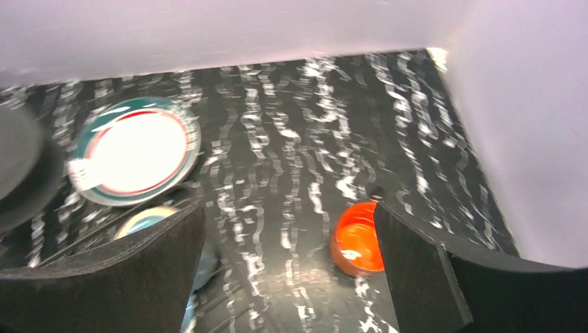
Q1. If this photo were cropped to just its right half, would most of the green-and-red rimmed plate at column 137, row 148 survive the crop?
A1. no

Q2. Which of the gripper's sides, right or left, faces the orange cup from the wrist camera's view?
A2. right

